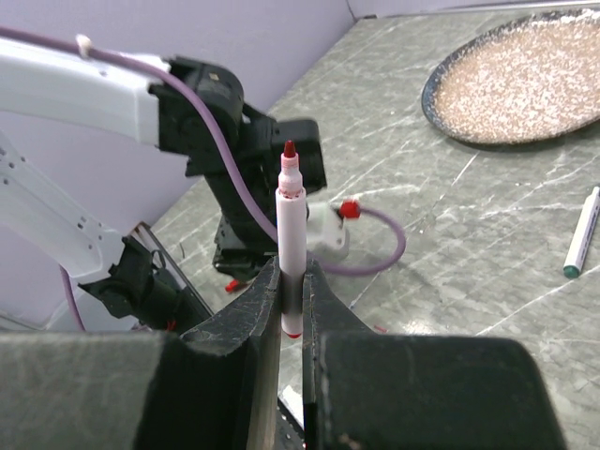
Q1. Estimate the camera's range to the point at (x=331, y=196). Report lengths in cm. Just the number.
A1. 56.5

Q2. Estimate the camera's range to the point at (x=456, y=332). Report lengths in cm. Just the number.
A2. 36.0

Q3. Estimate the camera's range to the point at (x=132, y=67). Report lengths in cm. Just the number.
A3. 28.7

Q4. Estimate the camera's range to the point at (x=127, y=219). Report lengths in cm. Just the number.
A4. 77.7

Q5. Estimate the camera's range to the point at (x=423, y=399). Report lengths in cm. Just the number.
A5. 3.0

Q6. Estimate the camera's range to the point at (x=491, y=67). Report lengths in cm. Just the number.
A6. 55.2

